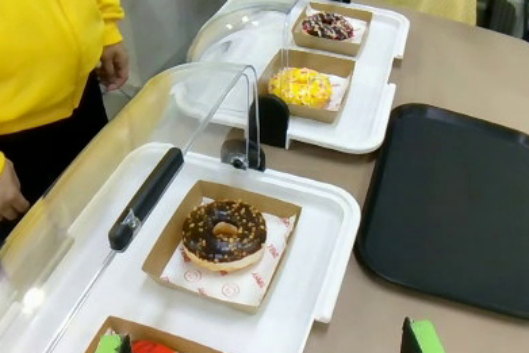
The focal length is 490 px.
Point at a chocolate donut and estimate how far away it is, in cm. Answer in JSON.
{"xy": [225, 230], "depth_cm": 53.1}
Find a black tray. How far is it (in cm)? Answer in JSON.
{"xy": [460, 227], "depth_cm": 55.9}
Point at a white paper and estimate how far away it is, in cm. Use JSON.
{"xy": [244, 286], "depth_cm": 50.7}
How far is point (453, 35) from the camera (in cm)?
90.7
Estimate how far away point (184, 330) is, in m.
0.475
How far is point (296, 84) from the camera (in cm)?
70.8
